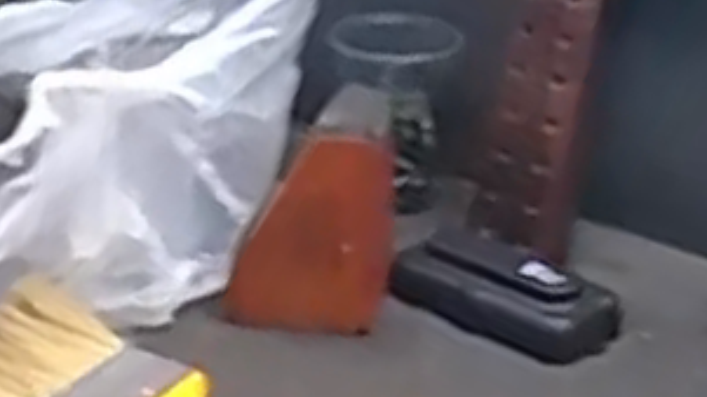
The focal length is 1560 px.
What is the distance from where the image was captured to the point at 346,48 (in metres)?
0.794

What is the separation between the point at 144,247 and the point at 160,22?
4.65 inches

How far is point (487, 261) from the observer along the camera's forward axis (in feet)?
2.347

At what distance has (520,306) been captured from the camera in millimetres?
700

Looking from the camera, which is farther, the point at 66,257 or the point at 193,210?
the point at 193,210

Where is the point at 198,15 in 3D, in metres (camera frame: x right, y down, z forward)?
(-0.072, -0.086, 0.742)

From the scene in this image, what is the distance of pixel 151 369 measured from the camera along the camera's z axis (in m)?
0.635

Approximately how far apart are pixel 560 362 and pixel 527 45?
15.6cm

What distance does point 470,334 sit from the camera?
71.5 centimetres

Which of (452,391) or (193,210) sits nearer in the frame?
(452,391)

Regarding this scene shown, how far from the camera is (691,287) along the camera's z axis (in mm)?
767

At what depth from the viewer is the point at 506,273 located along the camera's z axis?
2.317ft

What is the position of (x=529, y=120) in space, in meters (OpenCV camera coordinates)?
(0.085, -0.038, 0.752)

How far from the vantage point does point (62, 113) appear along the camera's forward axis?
63.2 cm

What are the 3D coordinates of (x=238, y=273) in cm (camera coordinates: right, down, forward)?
(-5.1, 3.4, 71.4)

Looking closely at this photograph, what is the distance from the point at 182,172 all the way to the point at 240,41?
0.247 feet

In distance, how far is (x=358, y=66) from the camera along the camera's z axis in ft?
2.592

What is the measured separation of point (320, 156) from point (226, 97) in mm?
52

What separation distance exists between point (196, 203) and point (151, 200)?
2.4cm

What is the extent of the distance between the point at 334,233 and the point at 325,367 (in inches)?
2.40
